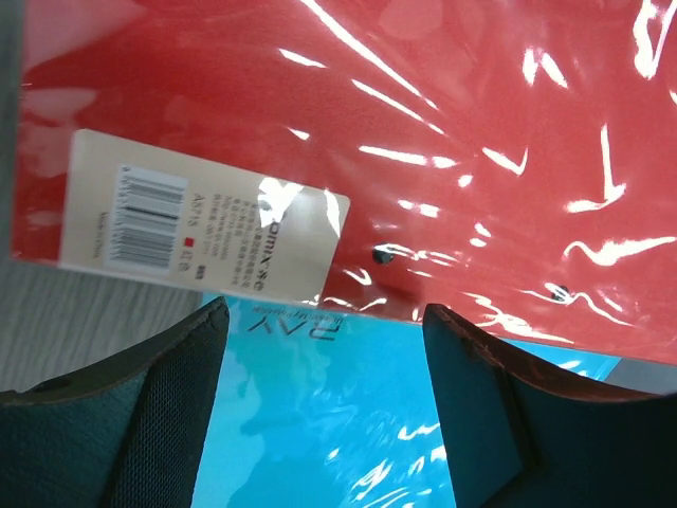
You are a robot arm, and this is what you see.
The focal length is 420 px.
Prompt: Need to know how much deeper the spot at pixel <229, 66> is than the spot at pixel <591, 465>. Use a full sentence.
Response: Relative to the spot at pixel <591, 465>, the spot at pixel <229, 66> is further back by 5.9 centimetres.

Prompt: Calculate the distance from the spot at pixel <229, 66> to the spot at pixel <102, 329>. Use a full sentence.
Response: In the real scene, the spot at pixel <229, 66> and the spot at pixel <102, 329> are separated by 10.9 centimetres, point to point.

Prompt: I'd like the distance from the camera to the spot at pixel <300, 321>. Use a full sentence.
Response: From the viewpoint of this photo, the spot at pixel <300, 321> is 17.3 centimetres away.

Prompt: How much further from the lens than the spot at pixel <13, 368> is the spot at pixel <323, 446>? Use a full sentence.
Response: Relative to the spot at pixel <13, 368>, the spot at pixel <323, 446> is further back by 6.5 centimetres.

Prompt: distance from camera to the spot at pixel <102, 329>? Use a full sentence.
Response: The camera sees the spot at pixel <102, 329> at a depth of 15.8 centimetres.

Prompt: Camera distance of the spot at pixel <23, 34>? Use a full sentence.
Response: Relative to the camera, the spot at pixel <23, 34> sits at a depth of 10.6 centimetres.

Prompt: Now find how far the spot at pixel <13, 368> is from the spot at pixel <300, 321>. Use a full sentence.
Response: The Euclidean distance from the spot at pixel <300, 321> to the spot at pixel <13, 368> measures 11.0 centimetres.

